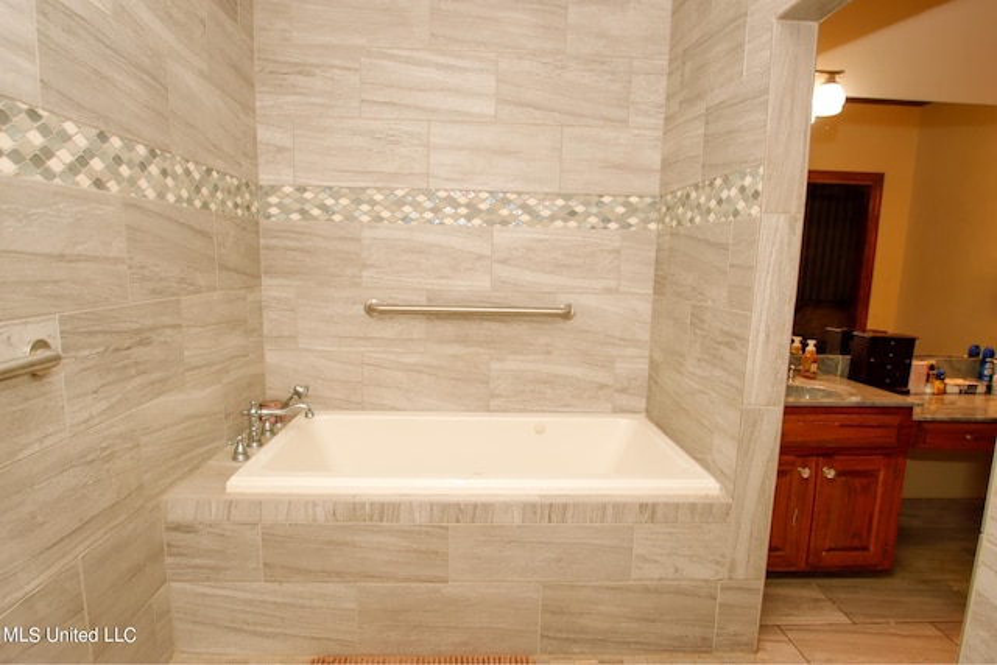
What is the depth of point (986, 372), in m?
2.527
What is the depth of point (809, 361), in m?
2.518
